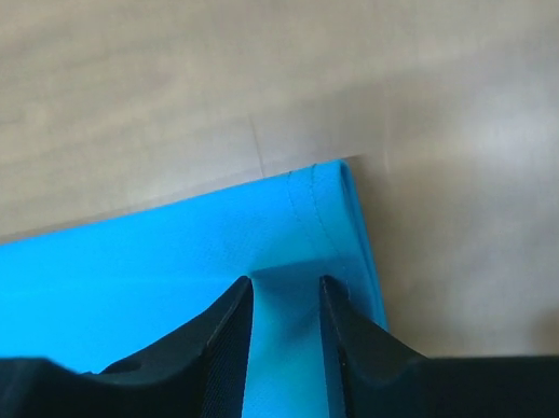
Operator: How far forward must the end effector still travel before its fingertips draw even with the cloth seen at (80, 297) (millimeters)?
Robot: 12 mm
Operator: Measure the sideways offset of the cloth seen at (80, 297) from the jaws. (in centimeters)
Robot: Left by 8.6 cm
